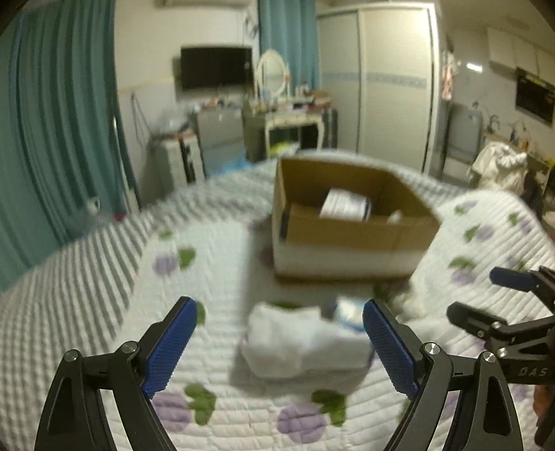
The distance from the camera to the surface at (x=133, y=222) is 39.2 centimeters.
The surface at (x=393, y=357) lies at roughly 7.1 centimeters from the camera.
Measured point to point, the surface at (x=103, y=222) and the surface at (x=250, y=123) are 150.8 centimeters apart.
